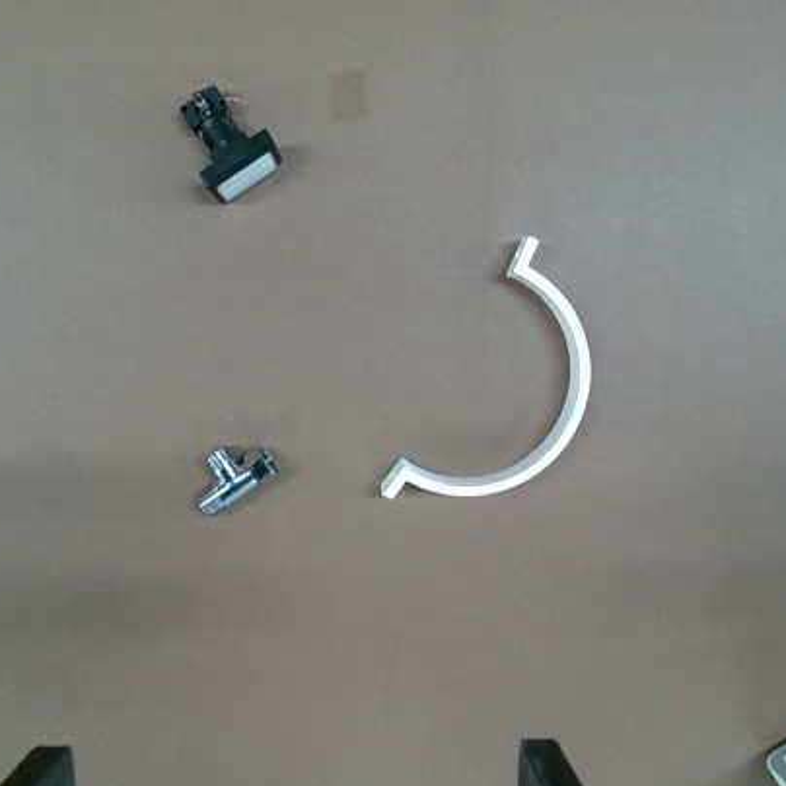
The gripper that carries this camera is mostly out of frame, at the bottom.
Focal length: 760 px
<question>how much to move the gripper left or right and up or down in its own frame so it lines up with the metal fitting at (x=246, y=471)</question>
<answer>In the gripper's frame, pointing the fingers straight at the metal fitting at (x=246, y=471) calls for a shift of 5.9cm to the left and 3.4cm up.</answer>
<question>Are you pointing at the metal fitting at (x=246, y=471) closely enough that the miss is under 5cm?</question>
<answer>no</answer>
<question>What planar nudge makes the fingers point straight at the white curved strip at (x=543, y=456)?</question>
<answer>The lateral and vertical move bringing the gripper in line with the white curved strip at (x=543, y=456) is 14.2cm to the right and 4.4cm up.</answer>
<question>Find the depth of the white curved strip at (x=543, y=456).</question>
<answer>The depth of the white curved strip at (x=543, y=456) is 51.2cm.</answer>
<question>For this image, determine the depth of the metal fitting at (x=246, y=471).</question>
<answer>From where the picture was taken, the metal fitting at (x=246, y=471) is about 50.9cm away.</answer>
